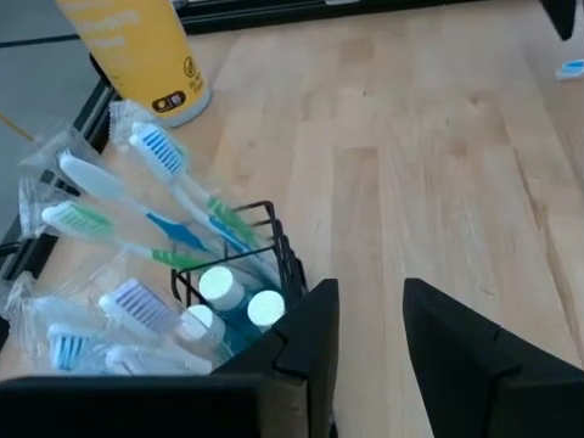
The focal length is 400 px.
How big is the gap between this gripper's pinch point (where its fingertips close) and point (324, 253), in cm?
25.7

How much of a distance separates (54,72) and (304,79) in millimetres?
2501

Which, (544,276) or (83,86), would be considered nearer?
(544,276)

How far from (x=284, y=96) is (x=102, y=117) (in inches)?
9.40

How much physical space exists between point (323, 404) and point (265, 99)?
483mm

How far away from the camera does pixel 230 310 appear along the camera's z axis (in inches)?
9.95

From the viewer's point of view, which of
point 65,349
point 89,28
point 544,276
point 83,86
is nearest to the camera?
point 65,349

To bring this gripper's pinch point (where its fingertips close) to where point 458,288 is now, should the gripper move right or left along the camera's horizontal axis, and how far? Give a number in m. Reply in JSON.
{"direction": "right", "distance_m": 0.117}

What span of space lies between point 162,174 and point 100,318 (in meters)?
0.08

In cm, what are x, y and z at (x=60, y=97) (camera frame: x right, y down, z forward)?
(-126.6, -66.5, 229.1)

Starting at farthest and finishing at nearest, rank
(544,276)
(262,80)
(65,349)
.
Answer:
(262,80), (544,276), (65,349)

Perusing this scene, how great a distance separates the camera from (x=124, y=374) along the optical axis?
0.13m

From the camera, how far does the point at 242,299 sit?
25.4cm

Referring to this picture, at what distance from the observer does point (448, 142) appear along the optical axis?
409 mm

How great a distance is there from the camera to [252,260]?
0.894ft

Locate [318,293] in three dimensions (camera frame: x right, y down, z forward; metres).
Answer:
(0.006, 0.018, 0.093)

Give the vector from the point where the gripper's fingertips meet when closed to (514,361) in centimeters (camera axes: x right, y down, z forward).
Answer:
(1.4, 0.2, -5.0)

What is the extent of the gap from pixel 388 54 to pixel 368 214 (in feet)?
0.87

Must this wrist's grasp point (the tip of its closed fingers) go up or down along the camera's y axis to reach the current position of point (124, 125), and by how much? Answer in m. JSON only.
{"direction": "up", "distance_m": 0.067}

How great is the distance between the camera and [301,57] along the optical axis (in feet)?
1.83

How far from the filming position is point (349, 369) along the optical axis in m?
0.30

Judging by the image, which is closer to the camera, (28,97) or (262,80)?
(262,80)

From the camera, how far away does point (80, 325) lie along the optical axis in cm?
14.9

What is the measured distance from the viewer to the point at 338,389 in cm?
29.3

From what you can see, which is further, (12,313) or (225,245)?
(225,245)

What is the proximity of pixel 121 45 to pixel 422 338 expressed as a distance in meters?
0.45

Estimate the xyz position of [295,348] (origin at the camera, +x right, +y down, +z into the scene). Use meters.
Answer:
(0.001, 0.022, 0.067)
